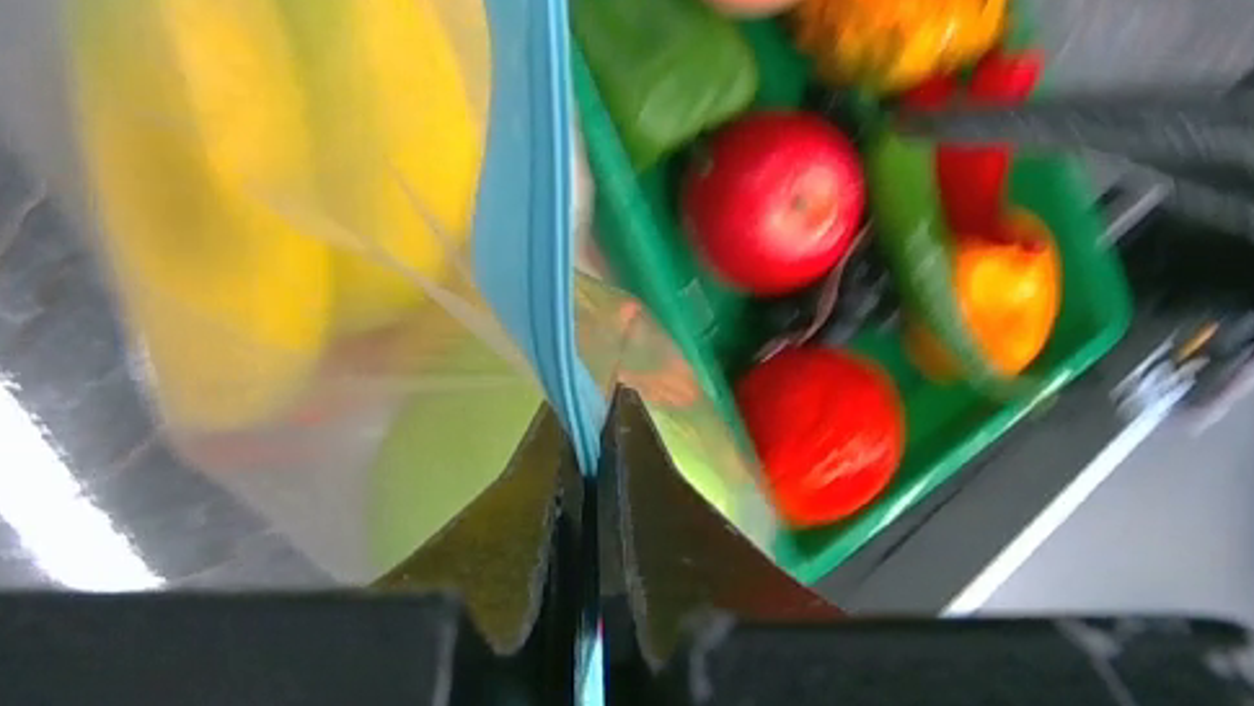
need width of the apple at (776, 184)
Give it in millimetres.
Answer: 79 mm.
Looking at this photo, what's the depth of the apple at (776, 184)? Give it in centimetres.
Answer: 41.8 cm.
